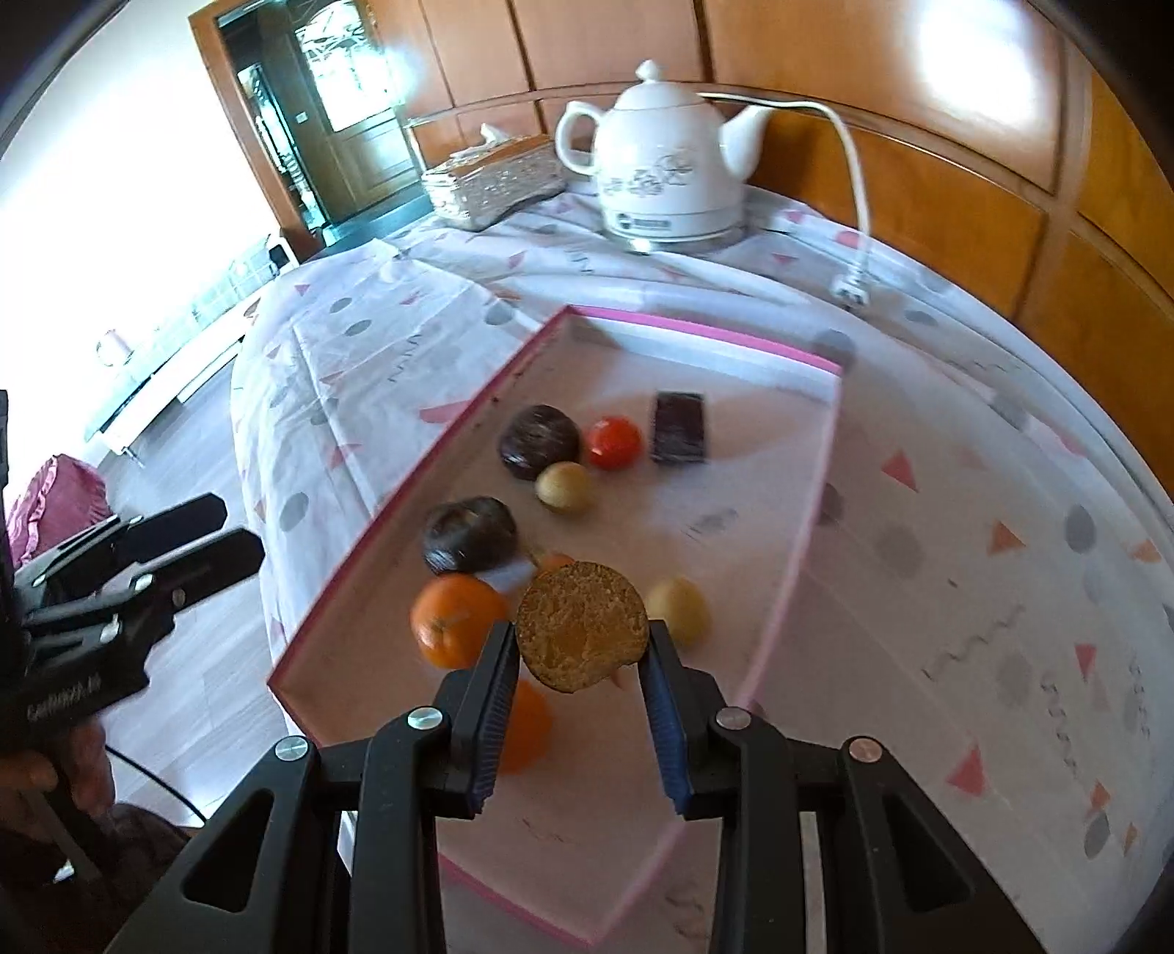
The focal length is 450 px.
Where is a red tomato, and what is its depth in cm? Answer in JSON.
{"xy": [613, 439], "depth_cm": 22.1}
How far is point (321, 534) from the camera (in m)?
0.258
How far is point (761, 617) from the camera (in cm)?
18.1
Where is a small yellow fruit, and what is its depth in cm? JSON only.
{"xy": [674, 601], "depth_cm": 17.1}
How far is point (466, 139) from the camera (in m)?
0.788
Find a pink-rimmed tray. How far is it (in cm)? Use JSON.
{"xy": [569, 839], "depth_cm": 14.5}
